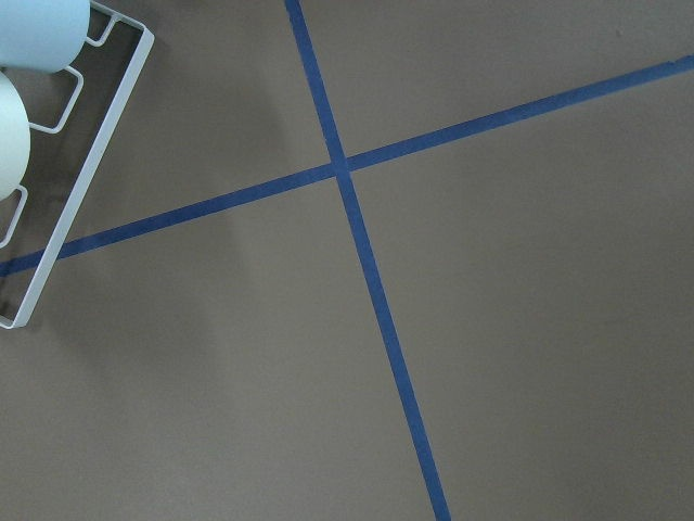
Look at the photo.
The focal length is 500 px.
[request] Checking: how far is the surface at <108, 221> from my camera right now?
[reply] 35.7 centimetres
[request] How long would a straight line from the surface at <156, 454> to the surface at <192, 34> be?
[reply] 29.7 centimetres
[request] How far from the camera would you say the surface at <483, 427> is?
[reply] 34.7 centimetres
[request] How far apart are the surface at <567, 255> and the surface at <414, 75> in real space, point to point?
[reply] 16.2 centimetres
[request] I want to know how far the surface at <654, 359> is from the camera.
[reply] 34.2 centimetres
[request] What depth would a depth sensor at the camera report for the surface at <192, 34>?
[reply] 35.4 centimetres
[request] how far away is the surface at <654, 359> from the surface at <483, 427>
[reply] 12.5 centimetres
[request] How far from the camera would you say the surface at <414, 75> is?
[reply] 34.8 centimetres
